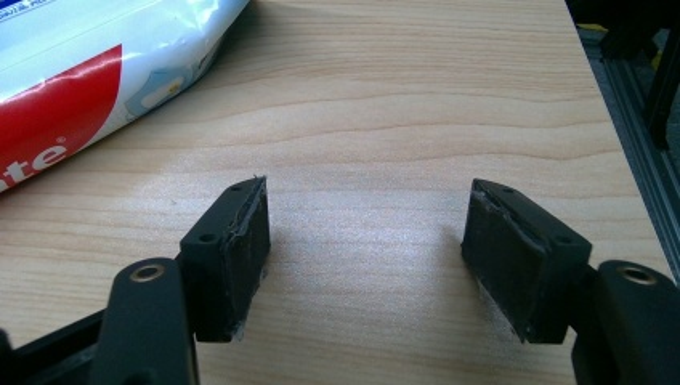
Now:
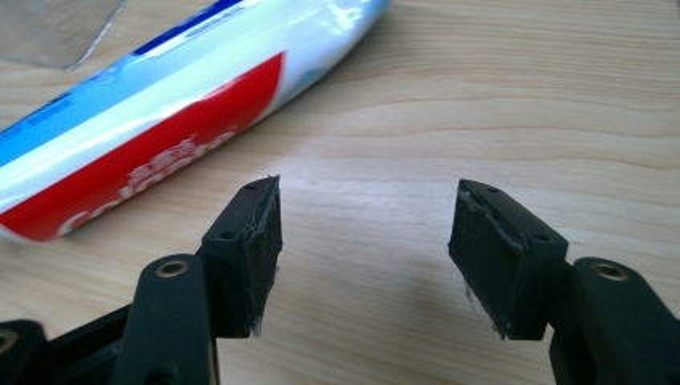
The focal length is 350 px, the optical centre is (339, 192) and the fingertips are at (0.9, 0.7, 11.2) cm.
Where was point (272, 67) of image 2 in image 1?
[107, 64]
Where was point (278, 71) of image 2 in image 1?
[117, 70]
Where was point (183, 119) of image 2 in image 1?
out of view
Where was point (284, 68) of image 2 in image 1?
[122, 65]
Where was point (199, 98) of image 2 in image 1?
[4, 100]
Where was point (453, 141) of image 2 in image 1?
[340, 144]
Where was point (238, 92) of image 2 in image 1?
[59, 94]
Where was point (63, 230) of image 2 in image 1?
out of view
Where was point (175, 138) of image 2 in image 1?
out of view
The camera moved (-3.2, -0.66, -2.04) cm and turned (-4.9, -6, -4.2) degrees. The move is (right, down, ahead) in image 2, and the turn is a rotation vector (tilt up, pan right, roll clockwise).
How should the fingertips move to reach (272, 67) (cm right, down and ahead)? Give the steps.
Match in image 1: (107, 64)
Lens distortion: small
Without the rotation = (107, 64) rotated by (4.9, 6, 4.2) degrees = (160, 23)
Shift in x = 160 − 272 = -112 px
Pixels from centre = 160 − 339 = -179 px
Depth = (focal length × move right − pixels from centre × move ahead) / shift = (350 × (-3.2) − (-179) × (-2.04)) / (-112) = (-1120 − 365.16) / (-112) = -1485.16 / (-112) = 13.3 cm
Right of the camera = (x − centre x) × depth / focal length = (272 − 339) × 13.3 / 350 = -2.5 cm
Down from the camera = (y − centre y) × depth / focal length = (67 − 192) × 13.3 / 350 = -4.8 cm
From the fingertips = (right, down, depth) − fingertips = (-2.5, -4.8, 13.3) − (0.9, 0.7, 11.2) = (-3.4, -5.5, 2.1) cm
Is that point where the fingertips would close? no
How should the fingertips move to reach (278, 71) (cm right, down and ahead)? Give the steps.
Match in image 1: (117, 70)
Lens distortion: small
Without the rotation = (117, 70) rotated by (4.9, 6, 4.2) degrees = (169, 29)
Shift in x = 169 − 278 = -109 px
Pixels from centre = 169 − 339 = -170 px
Depth = (focal length × move right − pixels from centre × move ahead) / shift = (350 × (-3.2) − (-170) × (-2.04)) / (-109) = (-1120 − 346.8) / (-109) = -1466.8 / (-109) = 13.5 cm
Right of the camera = (x − centre x) × depth / focal length = (278 − 339) × 13.5 / 350 = -2.4 cm
Down from the camera = (y − centre y) × depth / focal length = (71 − 192) × 13.5 / 350 = -4.7 cm
From the fingertips = (right, down, depth) − fingertips = (-2.4, -4.7, 13.5) − (0.9, 0.7, 11.2) = (-3.3, -5.4, 2.3) cm
Is that point where the fingertips would close? no
